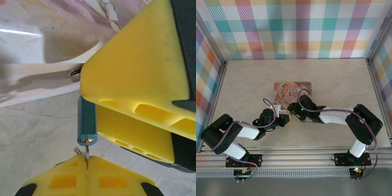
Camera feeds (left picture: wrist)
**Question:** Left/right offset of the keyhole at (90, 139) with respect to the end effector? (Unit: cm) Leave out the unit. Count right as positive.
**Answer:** +0.1

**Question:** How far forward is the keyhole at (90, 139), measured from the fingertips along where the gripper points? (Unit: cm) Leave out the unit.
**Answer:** 0.6

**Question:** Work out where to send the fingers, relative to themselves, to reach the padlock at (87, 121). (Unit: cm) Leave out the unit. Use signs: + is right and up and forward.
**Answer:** +0.0, +2.4, +0.9

